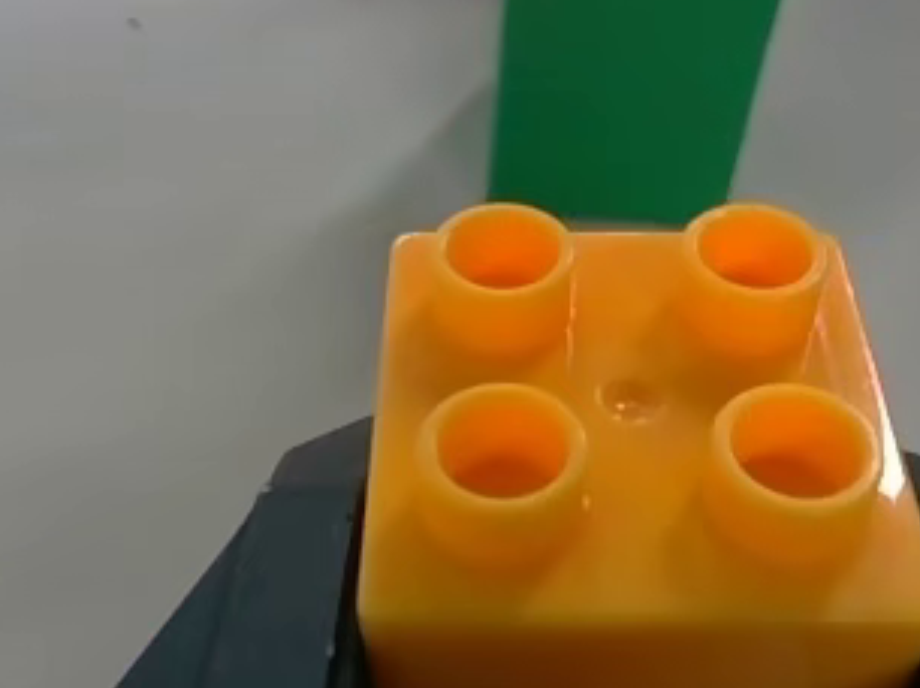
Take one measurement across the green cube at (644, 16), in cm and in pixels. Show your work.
Real size ~ 3.1 cm
Opposite edges: (503, 7), (774, 26)
Apparent size = sqrt((774 - 503)**2 + (26 - 7)**2) = 272 px
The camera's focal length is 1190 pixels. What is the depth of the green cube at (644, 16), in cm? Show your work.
Depth = focal length * real size / apparent size = 1190 * 3.1 / 272 = 13.6 cm
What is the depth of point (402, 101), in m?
0.17
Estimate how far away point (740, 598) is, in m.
0.07
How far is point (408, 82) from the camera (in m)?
0.17
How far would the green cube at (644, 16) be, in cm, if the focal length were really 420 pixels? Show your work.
Depth = focal length * real size / apparent size = 420 * 3.1 / 272 = 4.8 cm
